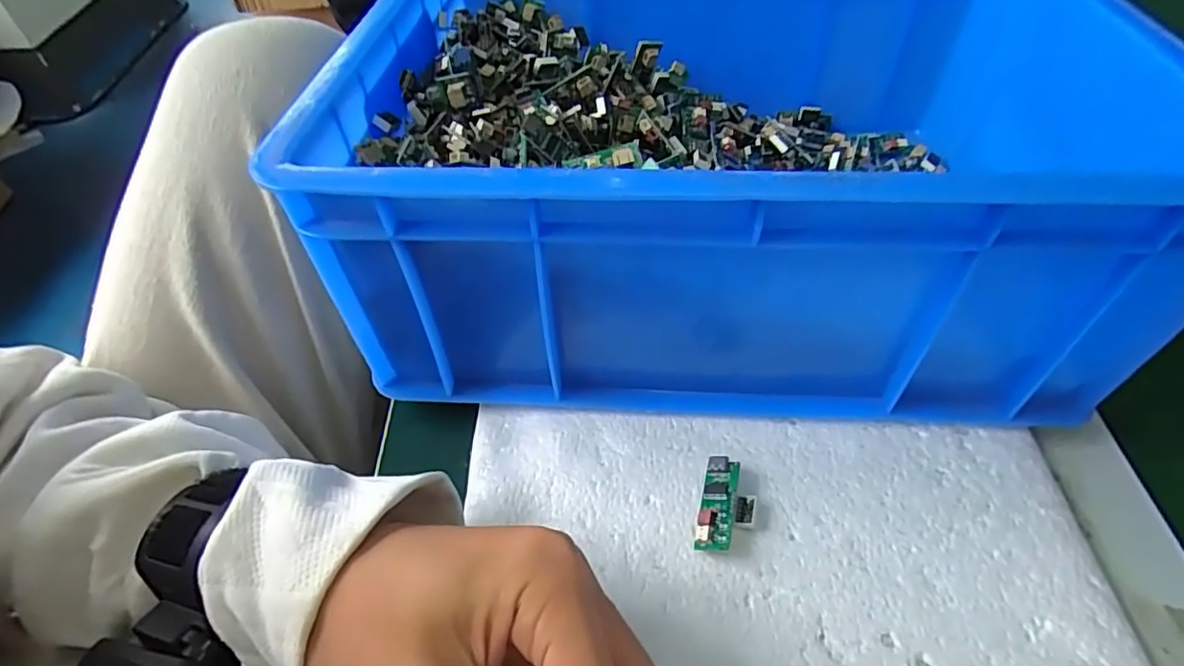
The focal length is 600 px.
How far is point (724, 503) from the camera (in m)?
0.239
